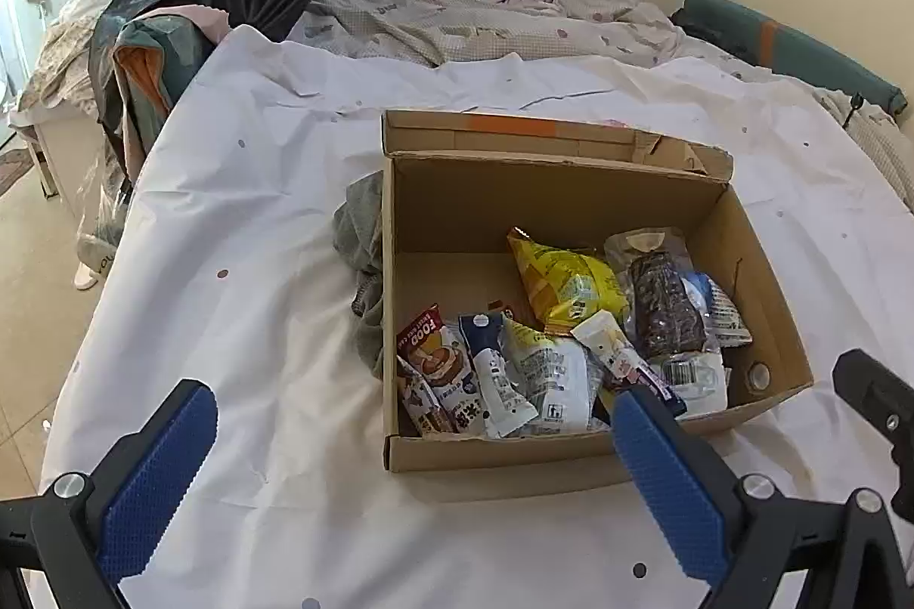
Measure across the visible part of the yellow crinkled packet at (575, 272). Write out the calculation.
Actual size ≈ 6.4 cm
Edge pixels: (524, 290), (605, 262)
Apparent size = sqrt((605 - 524)^2 + (290 - 262)^2) = 86 px
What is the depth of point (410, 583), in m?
0.21
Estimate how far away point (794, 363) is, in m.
0.23
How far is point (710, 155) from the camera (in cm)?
35.2
